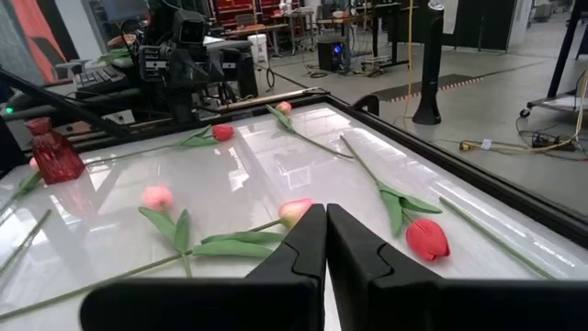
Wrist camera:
What camera-frame translation would place the green stem at (x=529, y=263) exactly where the red tulip at (x=425, y=234) is (left/right, up/down, forward/back)? (in cm)
left by 8.6 centimetres, up by 2.1 centimetres, forward by 2.3 centimetres
In this gripper-camera shot, is the pink tulip at (x=292, y=210) positioned more than 10 centimetres from the fingertips, measured point to point? Return a boolean.
true
